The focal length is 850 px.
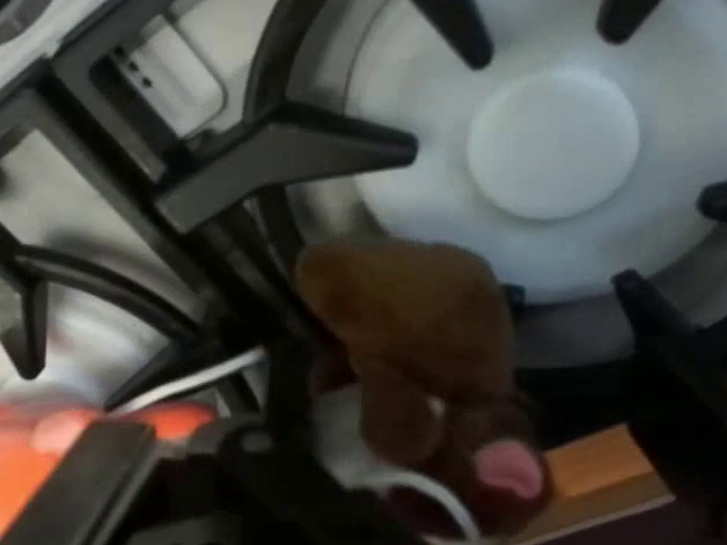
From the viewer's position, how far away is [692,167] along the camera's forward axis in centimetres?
15.7

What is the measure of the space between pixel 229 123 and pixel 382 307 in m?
0.053

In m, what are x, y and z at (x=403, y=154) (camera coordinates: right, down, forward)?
(0.007, -0.021, 0.152)

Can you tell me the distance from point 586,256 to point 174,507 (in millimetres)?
97

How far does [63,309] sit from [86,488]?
0.094 meters

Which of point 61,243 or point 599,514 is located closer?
point 61,243

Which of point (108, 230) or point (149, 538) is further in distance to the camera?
point (108, 230)

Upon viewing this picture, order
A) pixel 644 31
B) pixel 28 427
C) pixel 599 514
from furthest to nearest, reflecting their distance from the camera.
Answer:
pixel 599 514 → pixel 28 427 → pixel 644 31

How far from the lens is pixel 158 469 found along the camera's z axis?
0.372 ft

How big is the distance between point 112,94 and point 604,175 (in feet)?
0.311

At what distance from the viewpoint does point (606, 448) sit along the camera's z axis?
0.232m

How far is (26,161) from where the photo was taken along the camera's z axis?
181 millimetres

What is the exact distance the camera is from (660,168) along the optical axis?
15.7 centimetres

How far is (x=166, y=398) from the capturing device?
188 mm

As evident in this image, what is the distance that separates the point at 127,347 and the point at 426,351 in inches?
3.36

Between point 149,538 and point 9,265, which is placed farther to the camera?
point 9,265

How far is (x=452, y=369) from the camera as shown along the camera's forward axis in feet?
0.461

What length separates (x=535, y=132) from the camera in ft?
0.507

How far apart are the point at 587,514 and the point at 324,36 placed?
0.158 m

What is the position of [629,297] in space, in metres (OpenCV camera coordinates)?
(0.050, 0.005, 0.162)

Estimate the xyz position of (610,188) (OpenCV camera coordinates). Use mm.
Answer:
(46, -16, 159)

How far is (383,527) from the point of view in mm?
94

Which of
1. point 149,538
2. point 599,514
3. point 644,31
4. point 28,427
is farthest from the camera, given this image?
point 599,514
